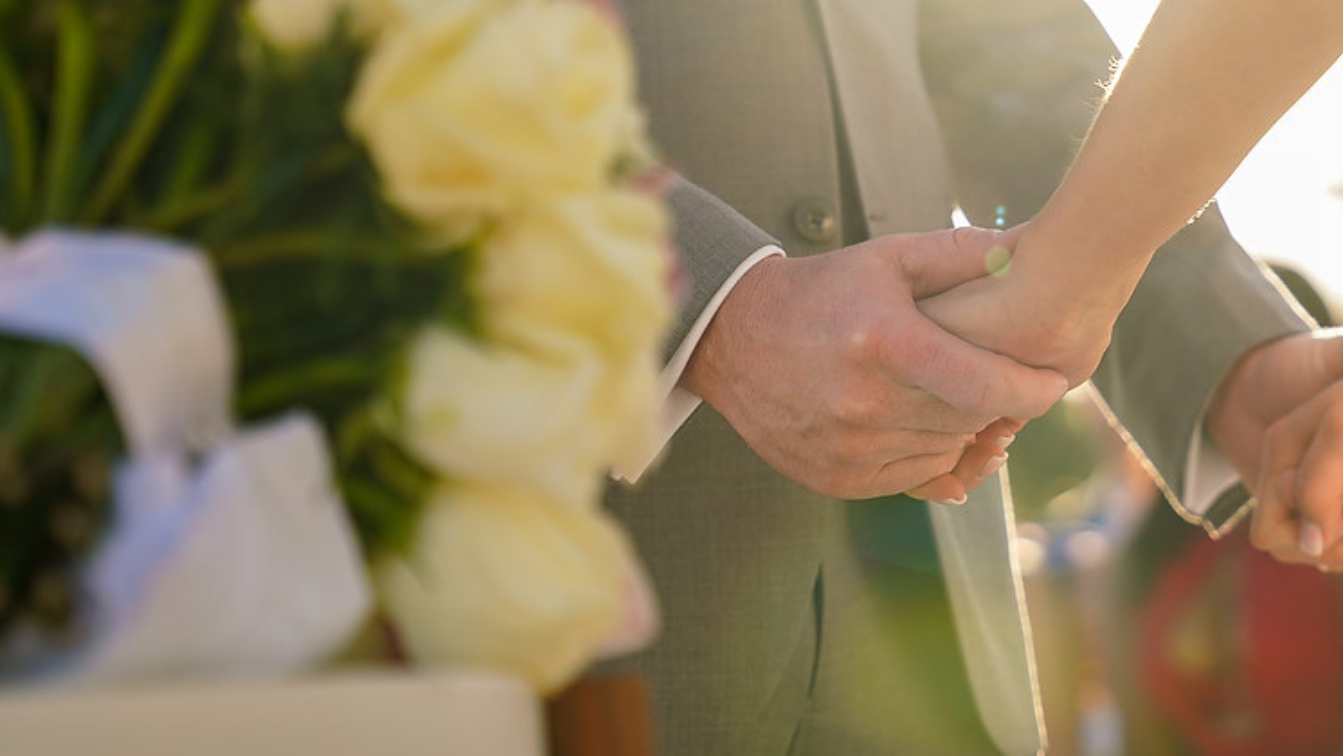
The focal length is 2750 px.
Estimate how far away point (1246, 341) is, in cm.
119.2
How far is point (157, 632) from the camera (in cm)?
58.8
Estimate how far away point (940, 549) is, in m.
1.060
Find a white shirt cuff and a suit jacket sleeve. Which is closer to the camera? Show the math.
White shirt cuff: at (679, 360), depth ≈ 99.9 cm
Suit jacket sleeve: at (1034, 132), depth ≈ 118.1 cm
Comparison: 99.9 < 118.1
Answer: white shirt cuff
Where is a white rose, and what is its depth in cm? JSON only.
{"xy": [495, 101], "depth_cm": 61.3}
